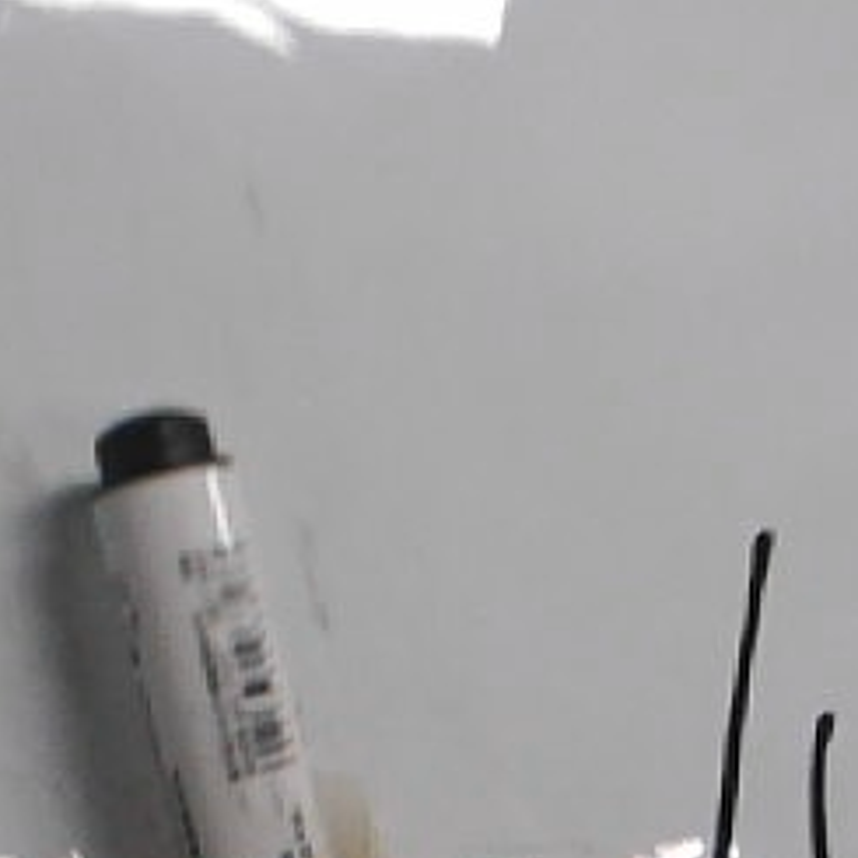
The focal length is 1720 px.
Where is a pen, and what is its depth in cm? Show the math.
Location: (166, 513)
Endpoints: (170, 794), (302, 761)
Apparent size = sqrt((302 - 170)**2 + (794 - 761)**2) = 136 px
Actual size ~ 1.4 cm
Distance from the camera = focal length * actual size / apparent size = 1720 * 1.4 / 136 = 17.7 cm
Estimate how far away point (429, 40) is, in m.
0.225
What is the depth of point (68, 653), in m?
0.196
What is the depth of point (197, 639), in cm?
18.7
